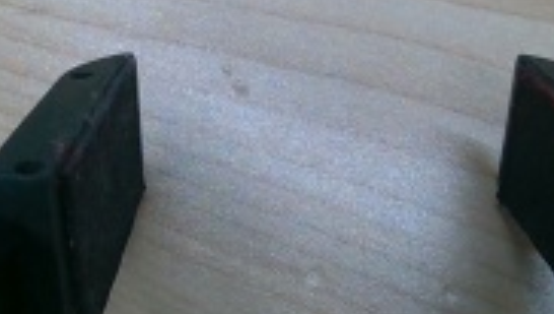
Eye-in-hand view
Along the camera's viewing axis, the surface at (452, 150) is 11 centimetres out.
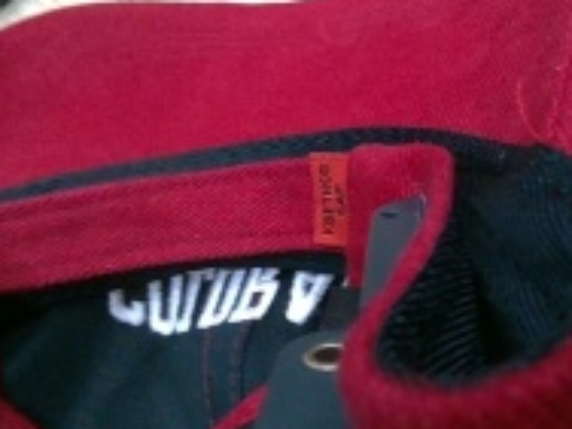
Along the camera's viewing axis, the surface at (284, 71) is 19 centimetres out.
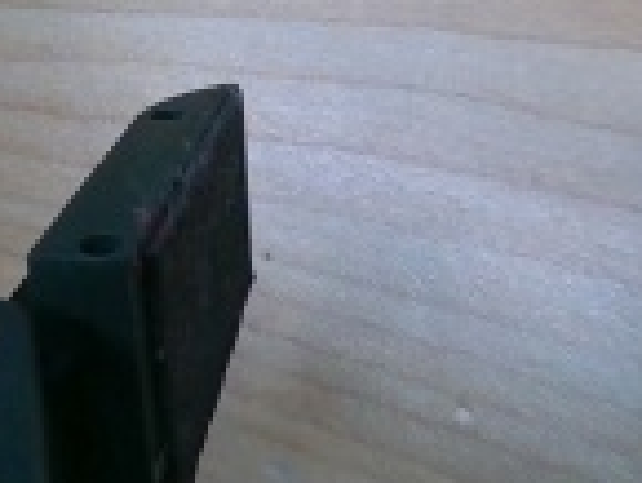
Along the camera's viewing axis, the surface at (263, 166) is 13 centimetres out.
